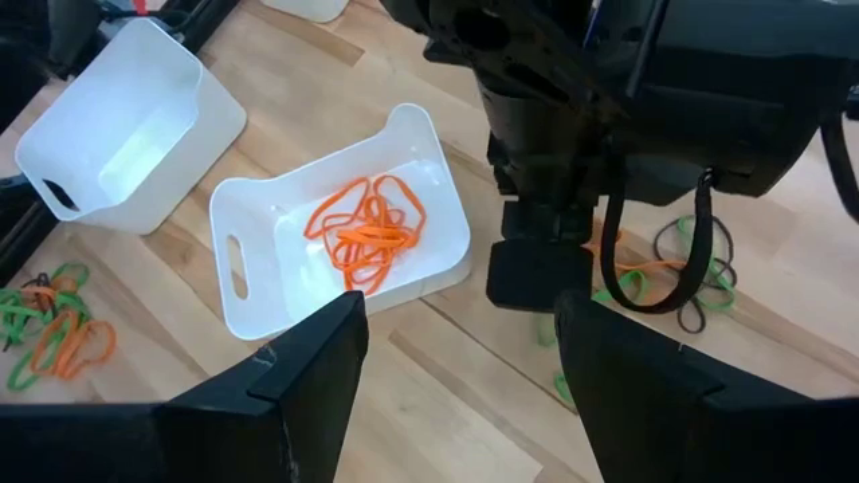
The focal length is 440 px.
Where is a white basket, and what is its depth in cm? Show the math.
Position in the image: (126, 141)
Edges: (71, 86), (186, 192)
Size in pixels = √((186 - 71)² + (192 - 86)²) = 156 px
Real size ≈ 16.4 cm
Depth = focal length × real size / size in pixels = 440 × 16.4 / 156 = 46.3 cm
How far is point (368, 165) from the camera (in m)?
0.411
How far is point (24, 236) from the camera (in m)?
0.497
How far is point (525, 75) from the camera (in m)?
0.151
